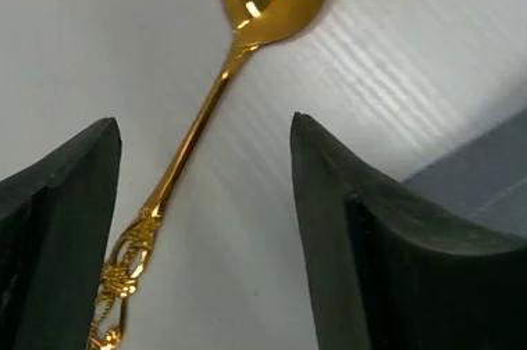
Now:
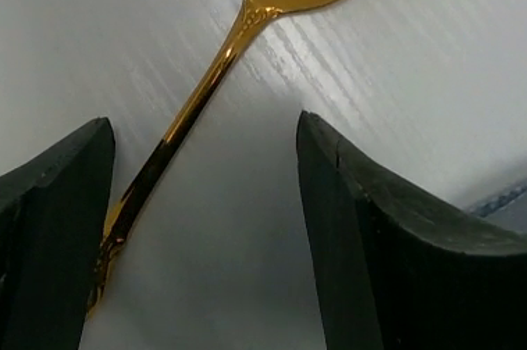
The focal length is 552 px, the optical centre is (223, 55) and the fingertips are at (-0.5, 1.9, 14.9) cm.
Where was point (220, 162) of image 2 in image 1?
[227, 156]
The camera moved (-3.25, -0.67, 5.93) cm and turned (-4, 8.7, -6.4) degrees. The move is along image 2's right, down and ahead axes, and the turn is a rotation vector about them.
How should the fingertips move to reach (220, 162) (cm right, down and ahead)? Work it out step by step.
Same point in image 1: (227, 156)
Lens distortion: small
Without the rotation = (227, 156) rotated by (4, -8.7, 6.4) degrees = (134, 113)
Parallax in x = 134 - 220 = -86 px
Pixels from centre = 134 - 223 = -89 px
Depth = (focal length * move right - pixels from centre * move ahead) / parallax = (552 * (-3.25) - (-89) * 5.93) / (-86) = (-1794 - (-527.77)) / (-86) = -1266.23 / (-86) = 14.7 cm
Right of the camera = (x - centre x) * depth / focal length = (220 - 223) * 14.7 / 552 = -0.1 cm
Down from the camera = (y - centre y) * depth / focal length = (162 - 55) * 14.7 / 552 = 2.8 cm
From the fingertips = (right, down, depth) - fingertips = (-0.1, 2.8, 14.7) - (-0.5, 1.9, 14.9) = (0.4, 0.9, -0.2) cm
Between the fingers? yes
